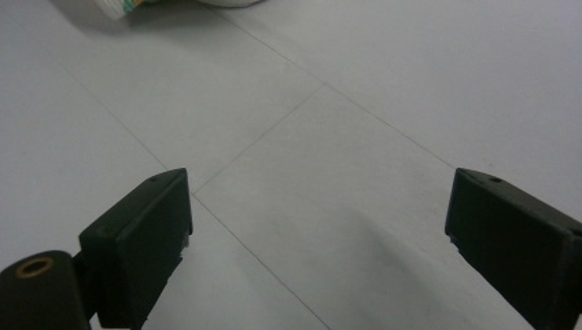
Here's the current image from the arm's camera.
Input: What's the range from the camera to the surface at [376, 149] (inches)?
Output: about 5.8 in
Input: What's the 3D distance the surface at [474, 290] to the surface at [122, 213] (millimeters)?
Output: about 126 mm
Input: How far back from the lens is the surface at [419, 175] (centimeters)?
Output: about 14.0 cm
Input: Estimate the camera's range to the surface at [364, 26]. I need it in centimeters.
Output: about 19.3 cm
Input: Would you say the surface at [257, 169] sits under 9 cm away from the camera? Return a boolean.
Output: false
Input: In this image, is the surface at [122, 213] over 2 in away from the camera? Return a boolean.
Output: true
